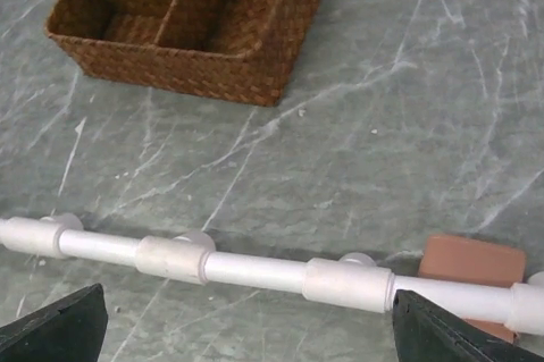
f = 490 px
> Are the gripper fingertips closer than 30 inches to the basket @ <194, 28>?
yes
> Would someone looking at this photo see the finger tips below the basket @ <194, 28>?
yes
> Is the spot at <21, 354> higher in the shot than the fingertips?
no
